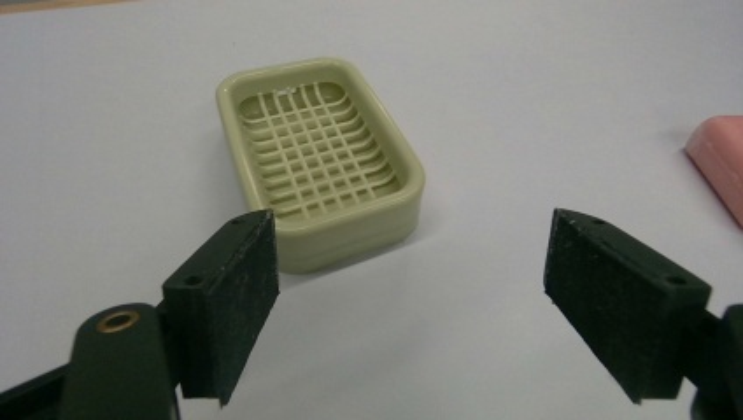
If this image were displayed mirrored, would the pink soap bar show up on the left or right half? left
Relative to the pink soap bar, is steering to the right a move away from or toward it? toward
